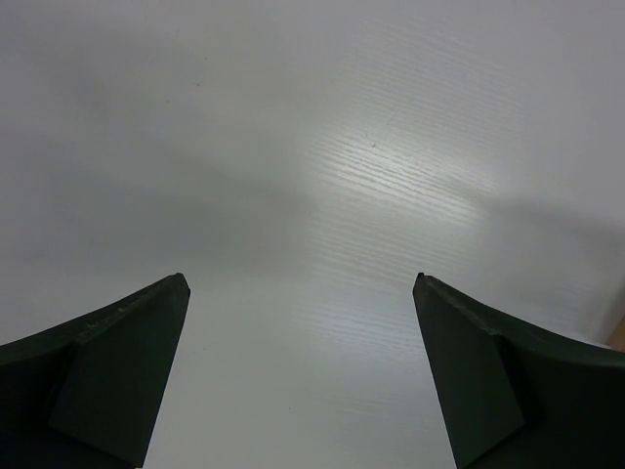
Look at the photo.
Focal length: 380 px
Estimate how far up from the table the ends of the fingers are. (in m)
About 0.118 meters
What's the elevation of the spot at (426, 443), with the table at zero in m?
About 0.000 meters
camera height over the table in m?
About 0.257 meters
